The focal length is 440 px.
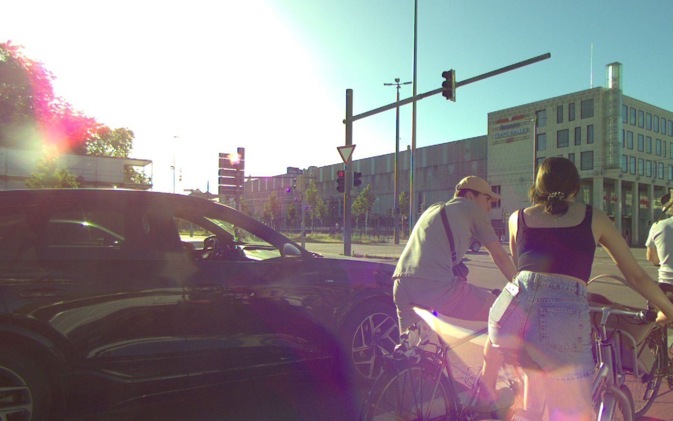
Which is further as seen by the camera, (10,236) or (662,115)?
(662,115)

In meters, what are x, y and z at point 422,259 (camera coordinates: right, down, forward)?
(0.49, 0.27, 2.48)

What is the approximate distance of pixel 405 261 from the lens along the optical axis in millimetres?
2535

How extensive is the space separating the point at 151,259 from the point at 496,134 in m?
76.6

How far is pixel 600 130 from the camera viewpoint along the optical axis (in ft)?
203

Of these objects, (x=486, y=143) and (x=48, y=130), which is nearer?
(x=48, y=130)

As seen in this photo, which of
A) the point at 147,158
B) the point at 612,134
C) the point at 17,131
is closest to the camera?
the point at 147,158

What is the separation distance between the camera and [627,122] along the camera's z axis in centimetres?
6616

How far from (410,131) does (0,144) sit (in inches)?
1570

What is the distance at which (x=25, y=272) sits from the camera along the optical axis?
2.43 m

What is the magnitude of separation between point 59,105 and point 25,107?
4.12 m

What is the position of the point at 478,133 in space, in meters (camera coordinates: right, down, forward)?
(24.59, -12.76, 76.62)

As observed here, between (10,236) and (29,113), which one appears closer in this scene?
(10,236)

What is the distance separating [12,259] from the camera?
8.48ft

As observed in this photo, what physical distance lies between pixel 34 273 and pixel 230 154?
1238 inches

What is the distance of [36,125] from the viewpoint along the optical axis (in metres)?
52.6

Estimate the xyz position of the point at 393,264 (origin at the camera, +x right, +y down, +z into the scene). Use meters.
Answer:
(0.34, 0.31, 2.60)

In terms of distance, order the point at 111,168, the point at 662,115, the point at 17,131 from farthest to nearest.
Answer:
the point at 662,115 → the point at 17,131 → the point at 111,168

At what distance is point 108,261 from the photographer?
9.62ft

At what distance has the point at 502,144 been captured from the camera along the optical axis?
72.4 metres

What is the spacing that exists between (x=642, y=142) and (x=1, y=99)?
85673 mm

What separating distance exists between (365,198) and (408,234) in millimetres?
41626

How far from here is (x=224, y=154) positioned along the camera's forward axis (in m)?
32.7
